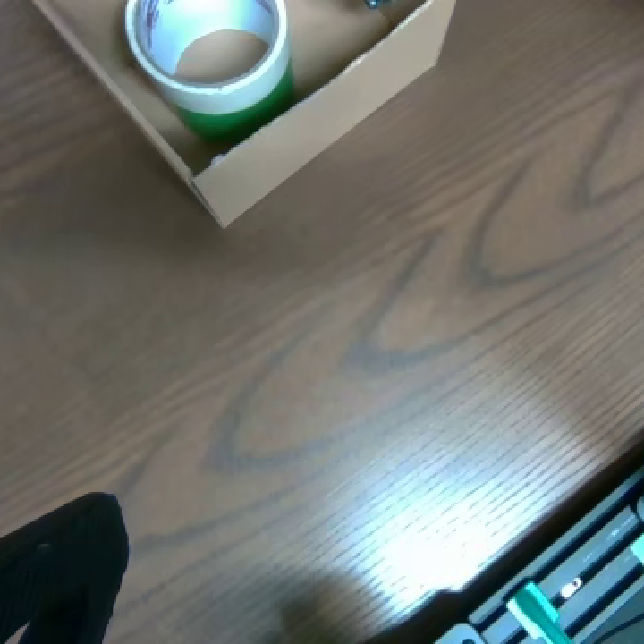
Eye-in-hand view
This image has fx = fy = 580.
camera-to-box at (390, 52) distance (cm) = 33.6
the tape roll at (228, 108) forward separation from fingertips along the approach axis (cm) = 28.7
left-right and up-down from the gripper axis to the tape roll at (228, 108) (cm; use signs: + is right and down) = [-9.4, -3.6]
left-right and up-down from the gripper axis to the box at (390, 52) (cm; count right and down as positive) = [+0.1, -6.5]
